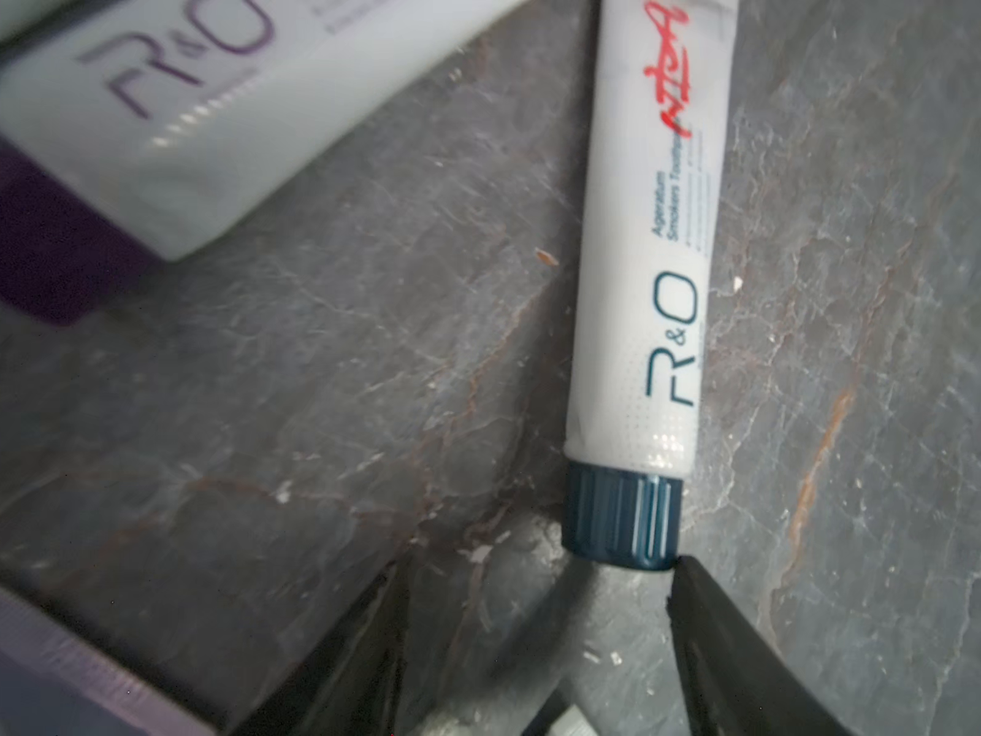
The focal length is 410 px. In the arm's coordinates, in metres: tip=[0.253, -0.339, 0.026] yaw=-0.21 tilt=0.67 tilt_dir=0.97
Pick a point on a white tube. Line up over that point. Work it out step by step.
White tube: pixel (181, 103)
Where the gripper would land: (521, 574)
Offset right in the picture ≈ -0.068 m
Offset up in the picture ≈ 0.088 m
Picture right, in the arm's axes = (cos(yaw), sin(yaw)) = (cos(-0.21), sin(-0.21)) = (0.978, -0.208)
Picture up, in the arm's axes = (-sin(yaw), cos(yaw)) = (0.208, 0.978)
Move = offset right * picture right + offset up * picture up = -0.068 * (0.978, -0.208) + 0.088 * (0.208, 0.978) = (-0.048, 0.100) m
Goal = tip + move = (0.253, -0.339) + (-0.048, 0.100) = (0.205, -0.239) m
Length of the move = sqrt((-0.048)^2 + 0.100^2) = 0.111 m
Lined up before the move (within 0.02 m)? 0.111 >= 0.02, so no
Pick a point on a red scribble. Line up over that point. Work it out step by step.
Red scribble: pixel (672, 72)
Where the gripper would land: (521, 574)
Offset right in the picture ≈ 0.035 m
Offset up in the picture ≈ 0.122 m
Picture right, in the arm's axes = (cos(yaw), sin(yaw)) = (cos(-0.21), sin(-0.21)) = (0.978, -0.208)
Picture up, in the arm's axes = (-sin(yaw), cos(yaw)) = (0.208, 0.978)
Move = offset right * picture right + offset up * picture up = 0.035 * (0.978, -0.208) + 0.122 * (0.208, 0.978) = (0.060, 0.112) m
Goal = tip + move = (0.253, -0.339) + (0.060, 0.112) = (0.313, -0.227) m
Length of the move = sqrt(0.060^2 + 0.112^2) = 0.127 m
Lined up before the move (within 0.02 m)? 0.127 >= 0.02, so no
